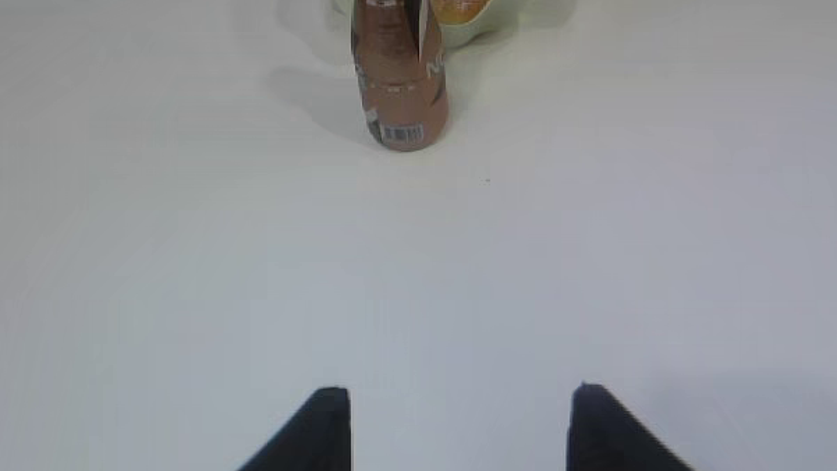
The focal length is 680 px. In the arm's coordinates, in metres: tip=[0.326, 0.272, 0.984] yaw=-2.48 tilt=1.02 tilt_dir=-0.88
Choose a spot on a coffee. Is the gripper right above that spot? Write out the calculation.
Coffee: at (399, 70)
Where the gripper would land: below the image
Gap right in the image ~ -0.040 m
Gap up in the image ~ 0.290 m
Image right, in the arm's axes = (cos(yaw), sin(yaw)) = (cos(-2.48), sin(-2.48)) = (-0.789, -0.614)
Image up, in the arm's axes = (-sin(yaw), cos(yaw)) = (0.614, -0.789)
Move = gap right * image right + gap up * image up = -0.040 * (-0.789, -0.614) + 0.290 * (0.614, -0.789) = (0.210, -0.204) m
New position = tip + move = (0.326, 0.272) + (0.210, -0.204) = (0.536, 0.068) m
Length of the move = sqrt(0.210**2 + (-0.204)**2) = 0.293 m
Lined up (within 0.02 m)? 0.293 >= 0.02, so no
